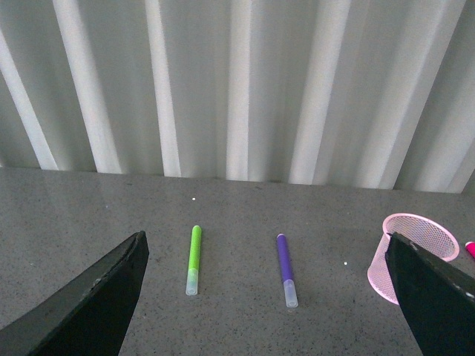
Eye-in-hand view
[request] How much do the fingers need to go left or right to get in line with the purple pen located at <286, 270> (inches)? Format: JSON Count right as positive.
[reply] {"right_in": 2.6}
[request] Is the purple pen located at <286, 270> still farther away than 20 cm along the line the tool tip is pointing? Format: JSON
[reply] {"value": true}
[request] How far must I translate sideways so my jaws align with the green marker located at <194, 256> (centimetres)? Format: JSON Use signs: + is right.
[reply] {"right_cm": -7.6}
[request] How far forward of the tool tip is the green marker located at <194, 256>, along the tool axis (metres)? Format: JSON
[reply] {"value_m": 0.263}
